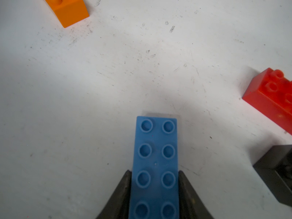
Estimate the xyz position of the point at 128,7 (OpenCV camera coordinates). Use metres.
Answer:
(-0.021, -0.121, 0.155)

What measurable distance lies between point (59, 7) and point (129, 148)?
14.6 centimetres

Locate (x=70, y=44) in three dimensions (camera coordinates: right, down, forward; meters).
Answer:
(-0.081, -0.066, 0.137)

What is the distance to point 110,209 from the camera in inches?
2.50

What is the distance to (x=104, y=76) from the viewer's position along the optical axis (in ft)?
0.414

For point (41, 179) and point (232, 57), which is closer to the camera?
point (41, 179)

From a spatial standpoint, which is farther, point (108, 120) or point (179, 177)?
point (108, 120)

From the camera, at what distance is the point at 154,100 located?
12.0 cm

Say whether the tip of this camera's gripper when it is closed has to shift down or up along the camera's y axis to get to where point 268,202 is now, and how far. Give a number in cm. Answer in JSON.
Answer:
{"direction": "down", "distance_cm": 2.2}

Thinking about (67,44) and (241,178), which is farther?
(67,44)

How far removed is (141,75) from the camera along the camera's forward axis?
5.01 inches

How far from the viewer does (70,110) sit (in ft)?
0.381

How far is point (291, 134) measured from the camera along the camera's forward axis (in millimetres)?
110

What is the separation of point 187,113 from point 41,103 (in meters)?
0.135

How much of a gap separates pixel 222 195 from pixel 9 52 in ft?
0.771

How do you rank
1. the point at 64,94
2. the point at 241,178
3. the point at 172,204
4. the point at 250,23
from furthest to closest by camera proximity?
1. the point at 250,23
2. the point at 64,94
3. the point at 241,178
4. the point at 172,204

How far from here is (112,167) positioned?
10.3 cm

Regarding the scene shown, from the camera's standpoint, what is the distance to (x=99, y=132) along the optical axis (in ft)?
0.362

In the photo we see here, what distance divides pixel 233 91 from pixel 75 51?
0.172 metres

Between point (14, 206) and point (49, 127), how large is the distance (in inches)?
2.14

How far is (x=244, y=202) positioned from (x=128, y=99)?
0.126 metres

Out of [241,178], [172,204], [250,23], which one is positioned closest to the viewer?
[172,204]

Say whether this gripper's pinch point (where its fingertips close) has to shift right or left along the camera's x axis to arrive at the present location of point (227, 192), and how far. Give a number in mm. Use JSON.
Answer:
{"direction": "right", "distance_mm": 60}

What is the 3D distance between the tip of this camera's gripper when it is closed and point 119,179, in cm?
2.7

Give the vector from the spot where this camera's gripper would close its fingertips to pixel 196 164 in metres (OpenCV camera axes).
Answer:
(0.037, -0.005, 0.008)

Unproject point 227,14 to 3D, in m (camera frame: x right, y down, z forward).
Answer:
(0.110, -0.121, 0.157)

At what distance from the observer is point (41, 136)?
4.30 inches
